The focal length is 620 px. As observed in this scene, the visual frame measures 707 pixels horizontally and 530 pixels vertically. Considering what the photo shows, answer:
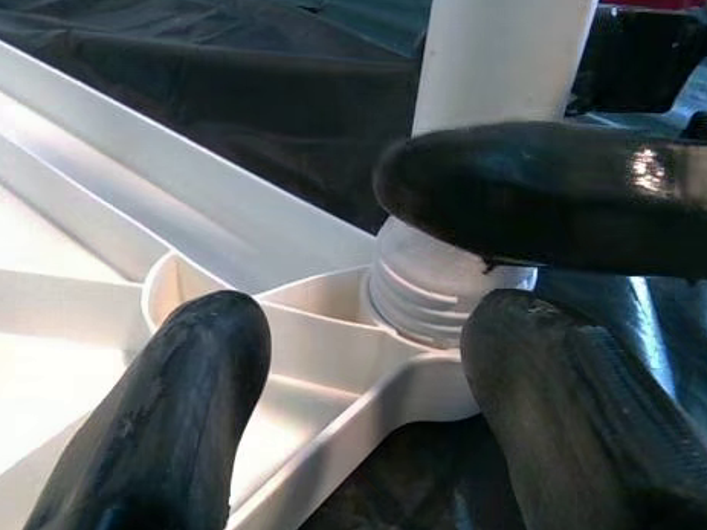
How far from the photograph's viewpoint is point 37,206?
233mm

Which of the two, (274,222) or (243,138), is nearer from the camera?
(274,222)

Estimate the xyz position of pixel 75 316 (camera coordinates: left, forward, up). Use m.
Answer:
(0.081, 0.176, -0.015)

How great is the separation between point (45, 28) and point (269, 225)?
0.288 m

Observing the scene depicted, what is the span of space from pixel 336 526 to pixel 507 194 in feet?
0.284

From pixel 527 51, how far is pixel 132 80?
283 mm

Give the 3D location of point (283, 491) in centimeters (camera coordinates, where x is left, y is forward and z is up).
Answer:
(1.4, 12.4, -4.6)

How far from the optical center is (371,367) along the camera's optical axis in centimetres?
15.8

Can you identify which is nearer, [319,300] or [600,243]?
[600,243]

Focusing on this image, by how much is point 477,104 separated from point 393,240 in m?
0.039

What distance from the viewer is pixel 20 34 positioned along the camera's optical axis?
385 millimetres

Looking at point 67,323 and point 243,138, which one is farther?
point 243,138

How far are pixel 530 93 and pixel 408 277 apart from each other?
4.9 cm

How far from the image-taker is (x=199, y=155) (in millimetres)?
232

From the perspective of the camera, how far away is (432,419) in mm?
165

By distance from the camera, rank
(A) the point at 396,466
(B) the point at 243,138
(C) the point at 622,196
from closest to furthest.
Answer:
(C) the point at 622,196 → (A) the point at 396,466 → (B) the point at 243,138

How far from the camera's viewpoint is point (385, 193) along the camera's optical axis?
5.23 inches

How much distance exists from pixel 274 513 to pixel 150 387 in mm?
69

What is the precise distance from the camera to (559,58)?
0.131 meters

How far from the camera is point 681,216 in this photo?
10.7 centimetres

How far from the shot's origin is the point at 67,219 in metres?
0.220

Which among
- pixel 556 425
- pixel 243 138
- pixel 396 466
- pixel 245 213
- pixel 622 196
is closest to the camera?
pixel 556 425

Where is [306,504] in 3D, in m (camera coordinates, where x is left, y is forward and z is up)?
(0.011, 0.137, -0.053)
